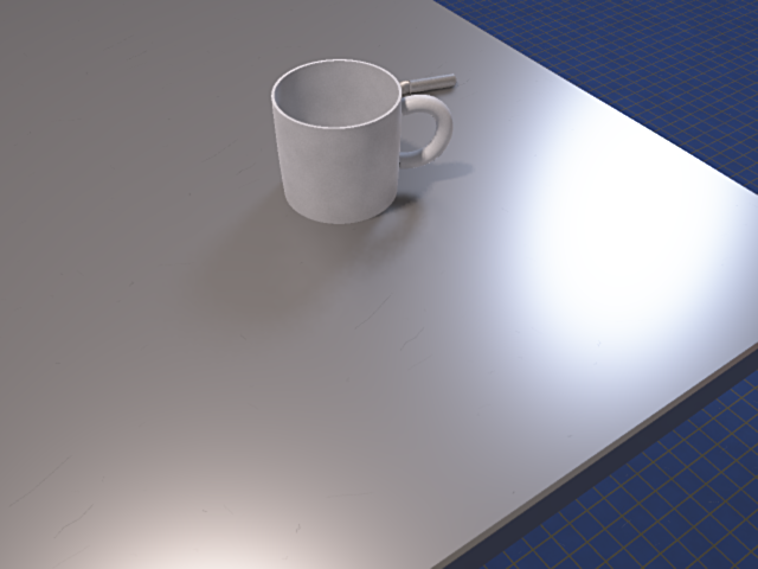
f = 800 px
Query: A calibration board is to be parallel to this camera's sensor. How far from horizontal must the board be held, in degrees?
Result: 45 degrees
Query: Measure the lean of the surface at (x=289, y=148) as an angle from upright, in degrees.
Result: 1 degree
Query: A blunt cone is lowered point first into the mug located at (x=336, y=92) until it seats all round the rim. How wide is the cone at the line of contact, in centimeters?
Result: 6.9cm
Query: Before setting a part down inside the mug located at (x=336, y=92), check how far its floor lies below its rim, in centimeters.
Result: 6.0cm
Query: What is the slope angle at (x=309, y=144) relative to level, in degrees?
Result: 90 degrees
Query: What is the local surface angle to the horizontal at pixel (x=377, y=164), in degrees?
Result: 89 degrees
